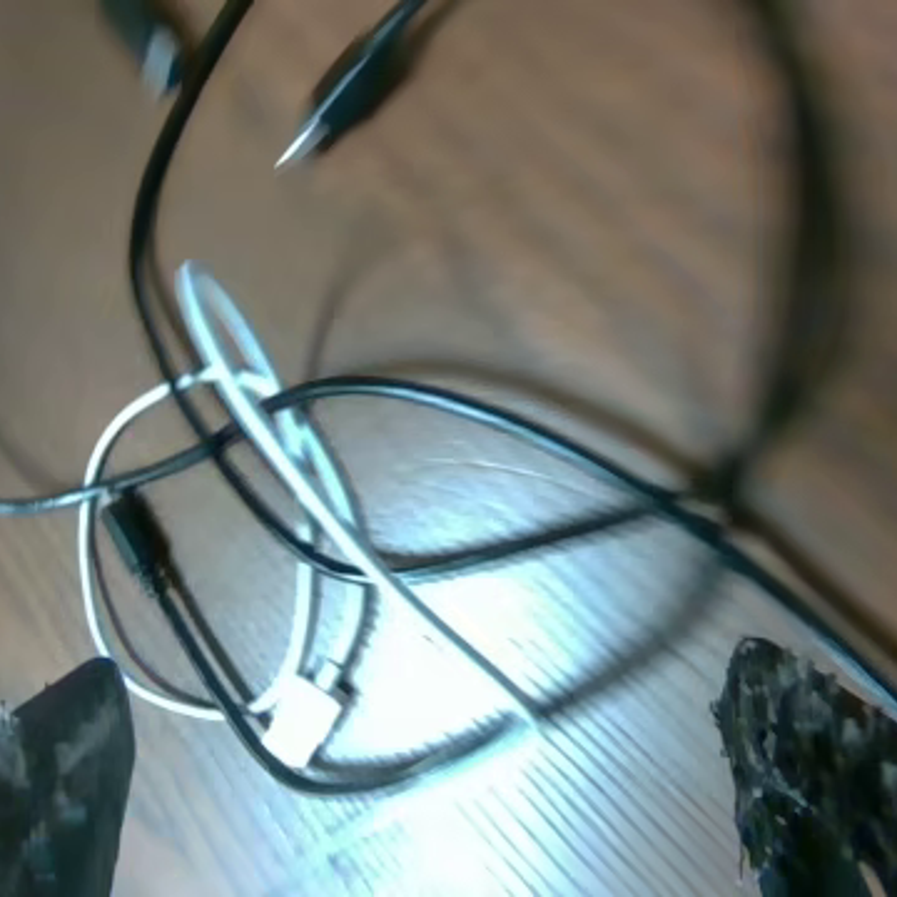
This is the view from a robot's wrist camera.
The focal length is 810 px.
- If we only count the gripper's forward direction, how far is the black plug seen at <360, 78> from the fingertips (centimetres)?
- 13.6 centimetres
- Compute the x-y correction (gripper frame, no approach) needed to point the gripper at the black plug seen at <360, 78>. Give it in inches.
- left 0.5 inches, then up 2.8 inches
